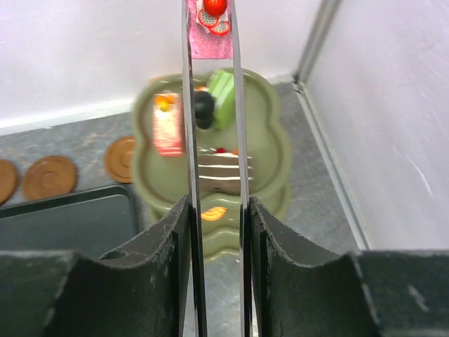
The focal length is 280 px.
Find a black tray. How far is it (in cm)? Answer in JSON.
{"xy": [91, 221], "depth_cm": 54.1}
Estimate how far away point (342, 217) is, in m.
0.550
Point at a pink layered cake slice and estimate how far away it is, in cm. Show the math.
Location: (209, 31)
Opposite edges: (189, 30), (230, 28)
Span in pixels = sqrt((230 - 189)**2 + (30 - 28)**2) = 41 px
Actual span ~ 2.2 cm
Distance from the camera = focal length * actual span / span in pixels = 280 * 2.2 / 41 = 15.0 cm
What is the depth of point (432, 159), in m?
0.377
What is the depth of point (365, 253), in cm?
3.5
